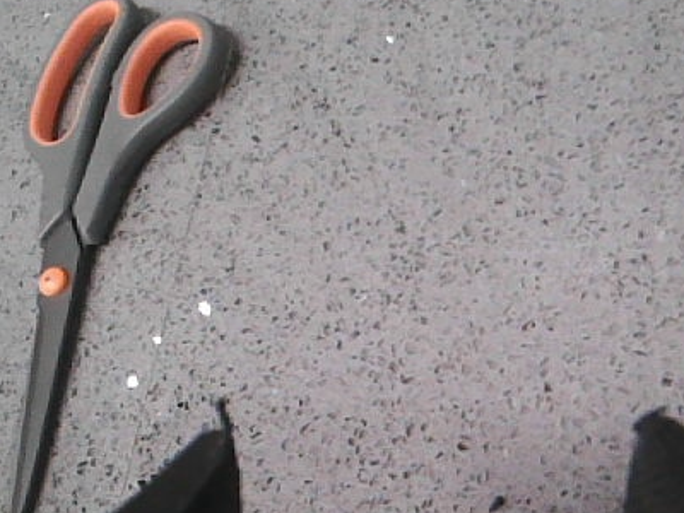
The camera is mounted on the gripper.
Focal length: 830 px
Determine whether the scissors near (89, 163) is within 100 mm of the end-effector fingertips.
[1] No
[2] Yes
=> 1
